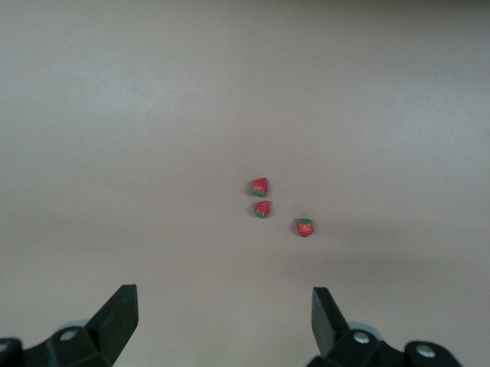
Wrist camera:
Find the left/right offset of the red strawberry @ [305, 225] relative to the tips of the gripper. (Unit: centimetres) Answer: 12.8 cm to the right
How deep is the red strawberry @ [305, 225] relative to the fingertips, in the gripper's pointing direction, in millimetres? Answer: about 407 mm
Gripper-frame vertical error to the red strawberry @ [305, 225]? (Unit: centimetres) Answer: 6.7 cm down
